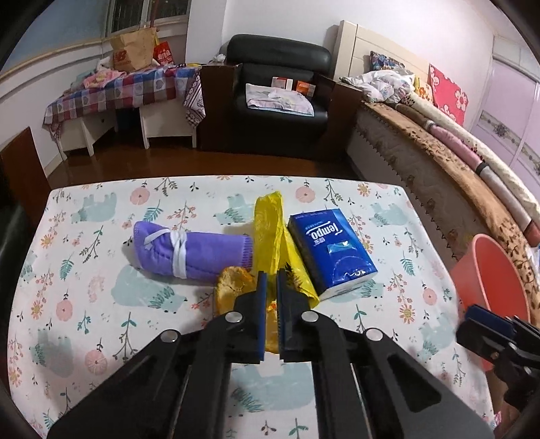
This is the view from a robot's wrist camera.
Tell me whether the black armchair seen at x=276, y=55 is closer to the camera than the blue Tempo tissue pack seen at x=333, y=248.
no
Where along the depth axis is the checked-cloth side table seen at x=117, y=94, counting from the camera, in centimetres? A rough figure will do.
81 cm
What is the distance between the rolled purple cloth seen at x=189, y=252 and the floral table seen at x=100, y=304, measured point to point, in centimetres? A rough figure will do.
9 cm
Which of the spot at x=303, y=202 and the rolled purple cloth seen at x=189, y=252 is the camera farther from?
the spot at x=303, y=202
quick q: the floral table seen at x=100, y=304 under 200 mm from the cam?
yes
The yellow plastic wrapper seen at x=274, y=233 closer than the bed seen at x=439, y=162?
yes
